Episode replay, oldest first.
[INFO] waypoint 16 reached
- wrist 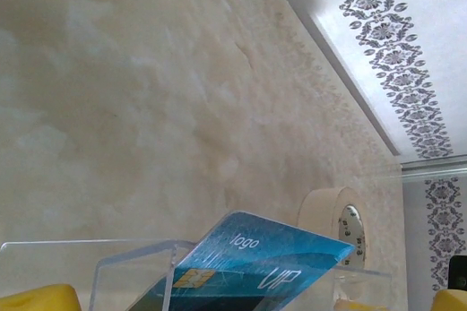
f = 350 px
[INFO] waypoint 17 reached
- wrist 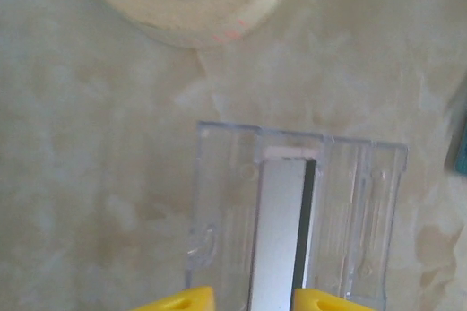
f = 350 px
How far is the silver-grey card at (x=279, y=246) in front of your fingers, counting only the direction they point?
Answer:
5.0 centimeters.
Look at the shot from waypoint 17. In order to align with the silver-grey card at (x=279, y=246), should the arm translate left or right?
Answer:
Right, judging by the image.
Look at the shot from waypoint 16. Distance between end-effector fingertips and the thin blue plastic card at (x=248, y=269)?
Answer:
It measures 1.8 centimeters.
